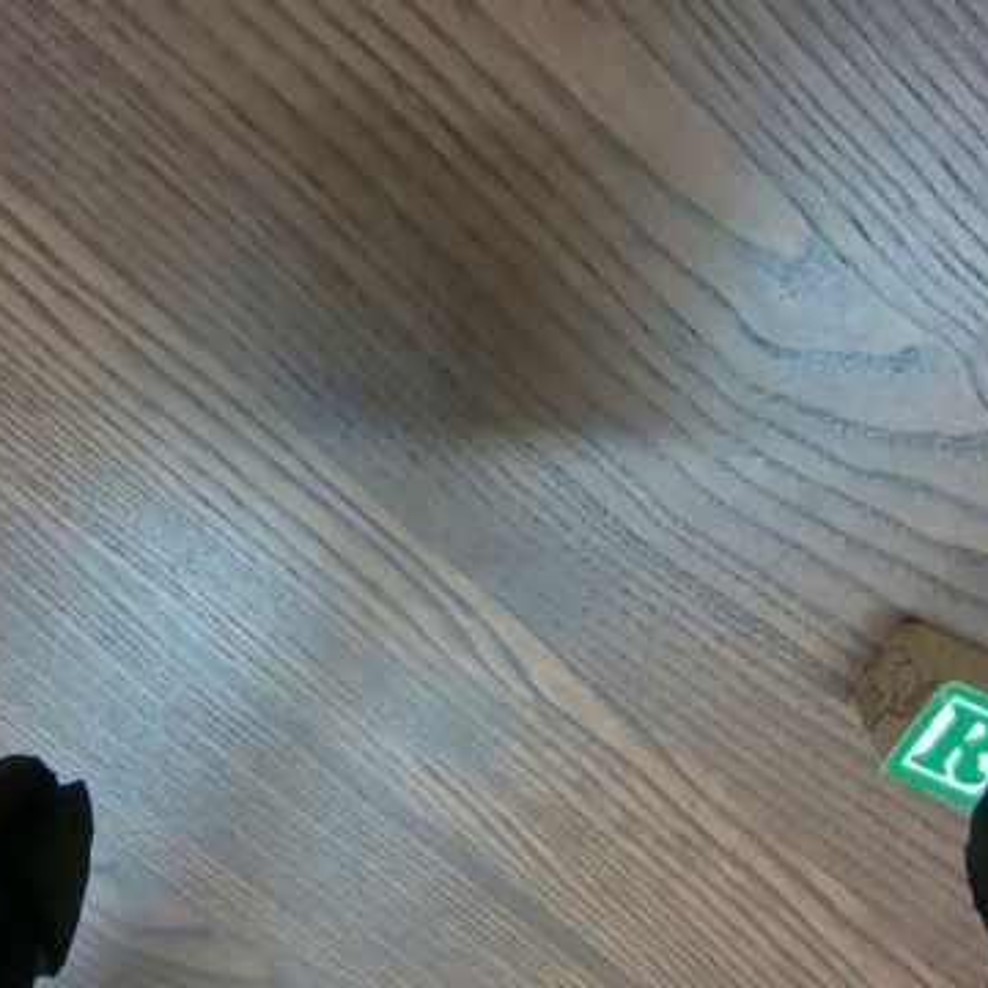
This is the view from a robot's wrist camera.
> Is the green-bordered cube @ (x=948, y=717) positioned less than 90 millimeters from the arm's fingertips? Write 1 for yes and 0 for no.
0
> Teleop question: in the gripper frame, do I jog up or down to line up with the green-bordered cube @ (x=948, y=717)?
down
